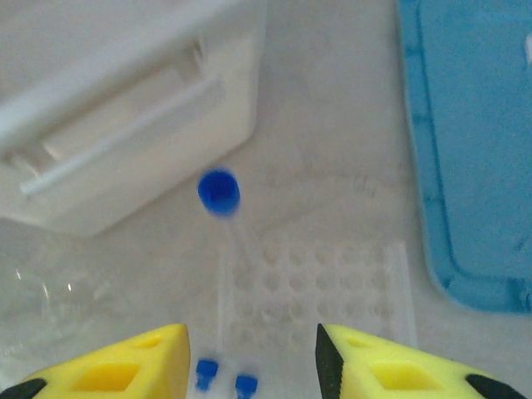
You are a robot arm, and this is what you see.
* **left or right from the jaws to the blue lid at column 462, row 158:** right
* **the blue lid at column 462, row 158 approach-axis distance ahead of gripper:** 21cm
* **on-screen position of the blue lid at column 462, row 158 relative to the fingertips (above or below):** above
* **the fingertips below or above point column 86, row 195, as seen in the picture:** below
